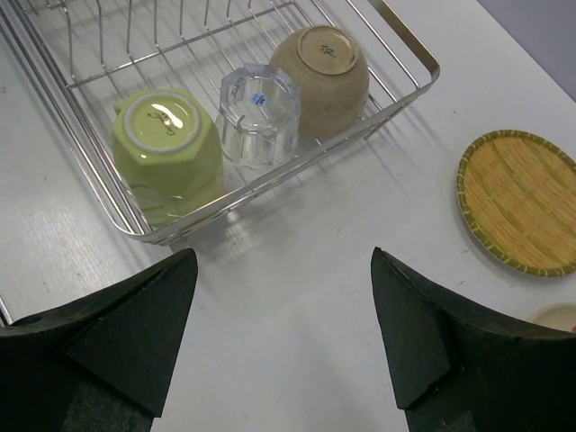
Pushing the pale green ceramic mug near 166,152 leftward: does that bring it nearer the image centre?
No.
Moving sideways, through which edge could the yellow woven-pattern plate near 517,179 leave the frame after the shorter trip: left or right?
Right.
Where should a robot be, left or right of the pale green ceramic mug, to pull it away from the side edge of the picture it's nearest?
Right.
